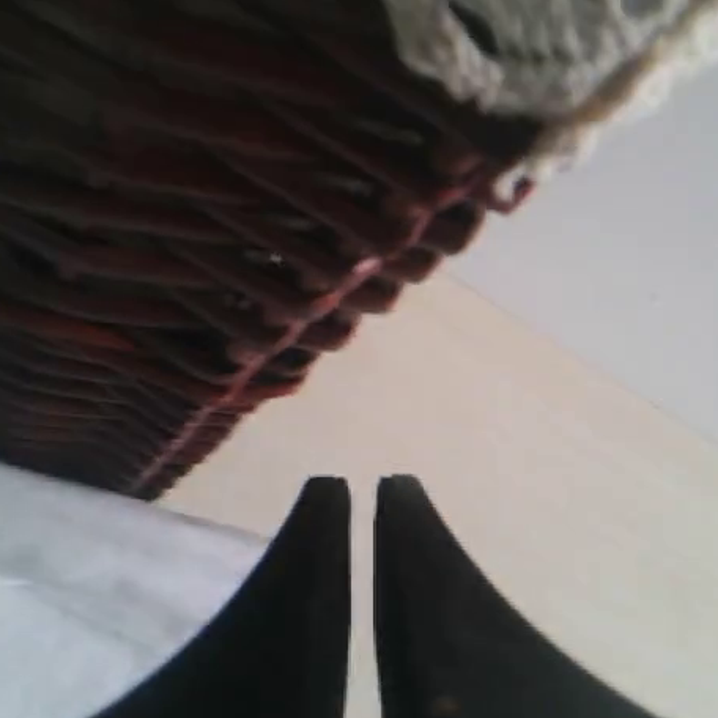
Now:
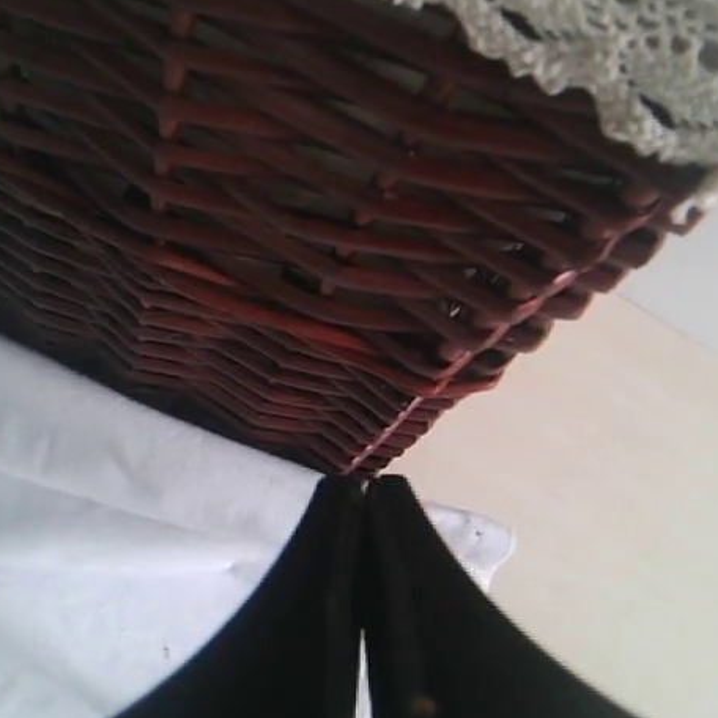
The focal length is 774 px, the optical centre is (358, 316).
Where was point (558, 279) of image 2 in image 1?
[359, 268]
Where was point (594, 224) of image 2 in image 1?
[398, 198]
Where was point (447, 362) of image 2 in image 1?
[237, 366]
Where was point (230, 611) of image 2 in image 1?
[10, 646]
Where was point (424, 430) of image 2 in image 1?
[224, 436]
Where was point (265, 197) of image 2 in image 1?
out of view
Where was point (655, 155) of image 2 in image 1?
[474, 99]
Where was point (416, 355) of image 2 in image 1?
[198, 356]
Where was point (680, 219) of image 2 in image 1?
[506, 194]
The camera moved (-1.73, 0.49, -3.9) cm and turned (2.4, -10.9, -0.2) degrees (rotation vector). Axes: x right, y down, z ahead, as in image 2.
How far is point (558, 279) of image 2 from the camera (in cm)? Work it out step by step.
Match in image 1: (359, 268)
Lens distortion: small
With the camera's turn undone = (359, 268) rotated by (-2.4, 10.9, 0.2) degrees = (508, 300)
Disparity in x = 508 - 558 = -50 px
Pixels from centre = 508 - 358 = 150 px
Depth = (focal length · move right - pixels from centre · move ahead) / disparity = (774 · (-1.73) - 150 · (-3.9)) / (-50) = (-1339.02 - (-585)) / (-50) = -754.02 / (-50) = 15.1 cm
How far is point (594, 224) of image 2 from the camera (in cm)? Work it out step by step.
Match in image 1: (398, 198)
Lens distortion: small
With the camera's turn undone = (398, 198) rotated by (-2.4, 10.9, 0.2) degrees = (549, 229)
Disparity in x = 549 - 594 = -45 px
Pixels from centre = 549 - 358 = 191 px
Depth = (focal length · move right - pixels from centre · move ahead) / disparity = (774 · (-1.73) - 191 · (-3.9)) / (-45) = (-1339.02 - (-744.9)) / (-45) = -594.12 / (-45) = 13.2 cm
